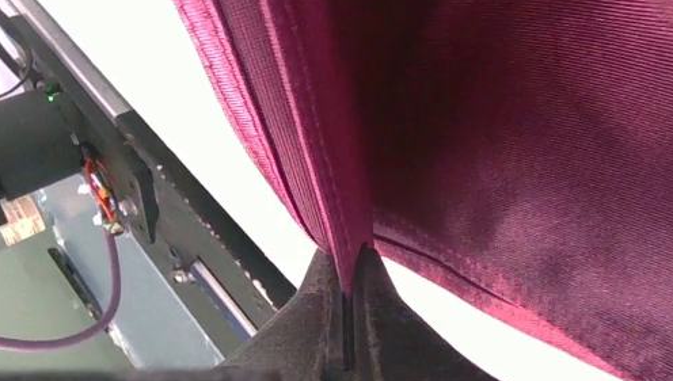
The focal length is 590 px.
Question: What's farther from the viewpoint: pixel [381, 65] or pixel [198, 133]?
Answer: pixel [198, 133]

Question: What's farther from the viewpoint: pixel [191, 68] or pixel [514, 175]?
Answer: pixel [191, 68]

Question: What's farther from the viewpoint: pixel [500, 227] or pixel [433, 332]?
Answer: pixel [500, 227]

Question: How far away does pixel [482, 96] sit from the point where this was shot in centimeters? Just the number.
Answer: 13

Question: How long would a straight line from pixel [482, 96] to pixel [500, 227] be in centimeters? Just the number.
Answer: 3

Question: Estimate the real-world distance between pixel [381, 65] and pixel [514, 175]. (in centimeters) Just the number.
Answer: 4

